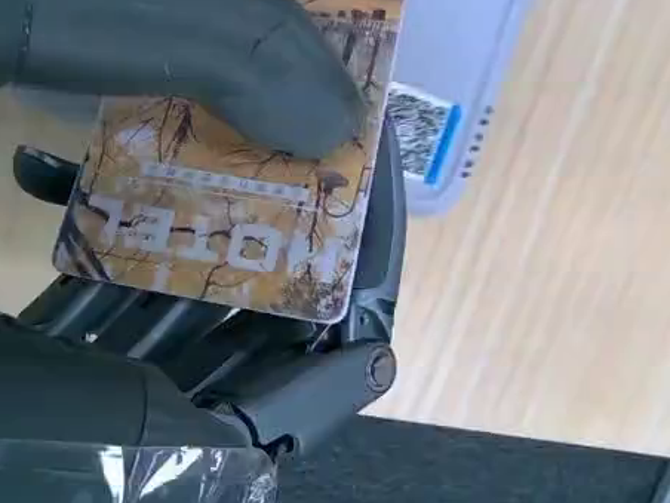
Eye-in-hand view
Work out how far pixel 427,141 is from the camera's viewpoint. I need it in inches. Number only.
7.0
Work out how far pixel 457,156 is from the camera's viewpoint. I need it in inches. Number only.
7.1
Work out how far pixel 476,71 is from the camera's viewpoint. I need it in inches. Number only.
6.8
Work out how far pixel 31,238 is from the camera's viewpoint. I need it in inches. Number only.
7.2
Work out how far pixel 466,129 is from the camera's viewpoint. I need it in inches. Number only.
6.9
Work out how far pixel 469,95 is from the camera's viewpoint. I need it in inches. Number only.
6.8
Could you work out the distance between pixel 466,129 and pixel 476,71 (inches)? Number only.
0.6
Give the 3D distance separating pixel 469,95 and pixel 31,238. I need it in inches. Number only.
5.1
